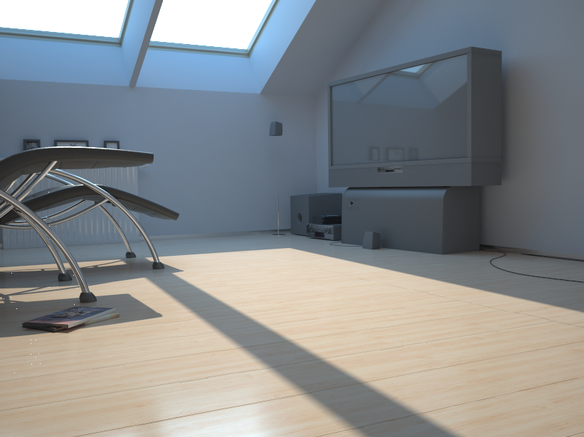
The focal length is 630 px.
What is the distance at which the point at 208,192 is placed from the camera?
6.50 m

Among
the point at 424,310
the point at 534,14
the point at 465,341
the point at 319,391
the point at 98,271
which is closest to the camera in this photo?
the point at 319,391

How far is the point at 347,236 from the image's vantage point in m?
5.50

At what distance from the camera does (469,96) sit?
171 inches

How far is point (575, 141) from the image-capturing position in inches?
161

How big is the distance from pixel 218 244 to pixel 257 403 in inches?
167

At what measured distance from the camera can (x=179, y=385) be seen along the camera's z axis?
1.65m

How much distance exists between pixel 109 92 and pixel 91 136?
1.50ft

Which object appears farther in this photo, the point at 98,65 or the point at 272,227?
the point at 272,227

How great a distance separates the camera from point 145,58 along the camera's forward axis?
250 inches

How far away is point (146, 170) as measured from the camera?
20.3 ft

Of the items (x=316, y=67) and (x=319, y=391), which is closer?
(x=319, y=391)

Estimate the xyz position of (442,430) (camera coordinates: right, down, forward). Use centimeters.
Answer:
(31, 44, 132)

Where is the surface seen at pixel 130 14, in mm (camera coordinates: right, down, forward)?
(-1513, -1913, 5915)

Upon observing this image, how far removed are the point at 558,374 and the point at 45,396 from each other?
4.37 feet

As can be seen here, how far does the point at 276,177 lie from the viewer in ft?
22.5

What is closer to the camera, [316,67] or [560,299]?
[560,299]

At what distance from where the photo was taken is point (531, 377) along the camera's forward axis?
5.46 feet

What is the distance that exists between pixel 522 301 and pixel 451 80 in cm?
222

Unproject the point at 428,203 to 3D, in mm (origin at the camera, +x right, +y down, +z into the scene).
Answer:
(1011, -111, 4672)

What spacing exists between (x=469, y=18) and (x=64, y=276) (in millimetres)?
3511

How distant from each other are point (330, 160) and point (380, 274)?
230 cm

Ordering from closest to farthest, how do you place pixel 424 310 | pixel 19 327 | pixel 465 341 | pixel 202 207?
pixel 465 341, pixel 19 327, pixel 424 310, pixel 202 207
